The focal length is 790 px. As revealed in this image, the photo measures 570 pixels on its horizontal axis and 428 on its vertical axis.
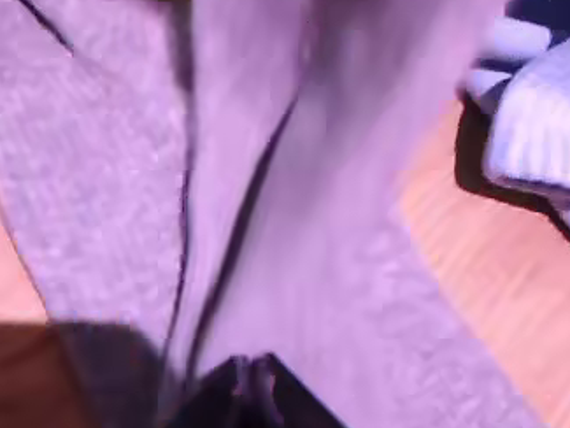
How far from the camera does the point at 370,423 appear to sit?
0.165m

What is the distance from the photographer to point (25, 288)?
0.530 ft

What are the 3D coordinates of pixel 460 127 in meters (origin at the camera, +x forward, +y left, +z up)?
(0.210, -0.045, 0.023)

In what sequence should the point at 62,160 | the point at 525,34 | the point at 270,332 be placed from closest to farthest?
the point at 270,332 → the point at 62,160 → the point at 525,34

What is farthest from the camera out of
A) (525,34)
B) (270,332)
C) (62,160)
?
(525,34)

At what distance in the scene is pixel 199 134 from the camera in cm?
17.3

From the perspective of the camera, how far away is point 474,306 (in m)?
0.186

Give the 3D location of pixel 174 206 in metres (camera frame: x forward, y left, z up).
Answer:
(0.173, 0.024, 0.002)

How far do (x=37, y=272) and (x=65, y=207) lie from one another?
0.016m

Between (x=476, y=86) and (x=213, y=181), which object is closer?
(x=213, y=181)

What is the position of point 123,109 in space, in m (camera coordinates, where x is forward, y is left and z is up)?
(0.181, 0.037, 0.024)

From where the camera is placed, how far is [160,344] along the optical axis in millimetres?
160

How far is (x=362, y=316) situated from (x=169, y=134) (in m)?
0.059

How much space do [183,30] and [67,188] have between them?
50 millimetres

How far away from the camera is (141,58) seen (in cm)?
18.5

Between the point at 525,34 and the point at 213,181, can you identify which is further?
the point at 525,34

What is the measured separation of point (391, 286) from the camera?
7.17 inches

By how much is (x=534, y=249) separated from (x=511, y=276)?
0.010 m

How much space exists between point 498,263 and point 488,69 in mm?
51

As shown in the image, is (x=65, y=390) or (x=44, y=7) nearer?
(x=65, y=390)

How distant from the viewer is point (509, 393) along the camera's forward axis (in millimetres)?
177

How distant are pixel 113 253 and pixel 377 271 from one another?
0.197 ft

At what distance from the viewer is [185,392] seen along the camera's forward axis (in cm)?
15.2
